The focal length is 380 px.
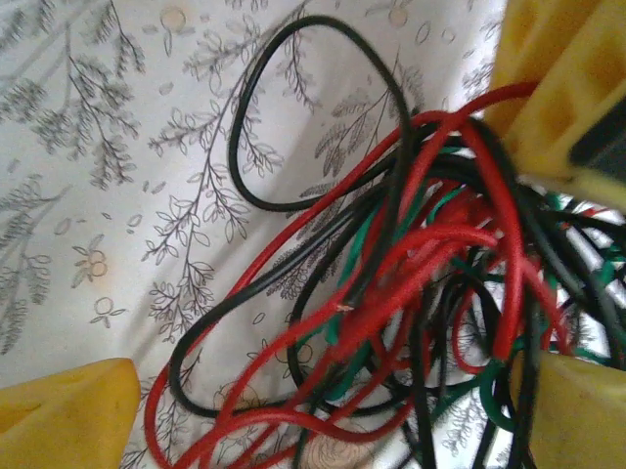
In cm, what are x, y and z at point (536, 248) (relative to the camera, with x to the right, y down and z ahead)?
(4.7, 0.3, 8.1)

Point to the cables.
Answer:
[421,254]

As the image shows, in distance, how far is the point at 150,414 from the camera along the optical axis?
11.8 cm

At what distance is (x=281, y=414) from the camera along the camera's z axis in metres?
0.107

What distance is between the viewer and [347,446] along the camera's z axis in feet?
0.440

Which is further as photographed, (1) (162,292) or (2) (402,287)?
(1) (162,292)

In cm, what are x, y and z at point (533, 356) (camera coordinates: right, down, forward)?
(4.7, 2.6, 8.2)

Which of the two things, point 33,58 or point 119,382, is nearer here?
point 119,382

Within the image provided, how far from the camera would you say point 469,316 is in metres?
0.144

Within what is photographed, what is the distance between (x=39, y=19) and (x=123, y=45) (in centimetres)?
3.0

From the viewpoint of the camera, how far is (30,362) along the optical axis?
123 mm

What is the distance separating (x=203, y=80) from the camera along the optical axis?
14.2 cm

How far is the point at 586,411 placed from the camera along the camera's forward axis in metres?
0.066

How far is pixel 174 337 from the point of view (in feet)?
0.428

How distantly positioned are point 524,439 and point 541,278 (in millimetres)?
37

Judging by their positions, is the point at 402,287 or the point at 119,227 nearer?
the point at 402,287

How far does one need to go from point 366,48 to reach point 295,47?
2.8cm

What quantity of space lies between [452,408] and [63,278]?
146mm
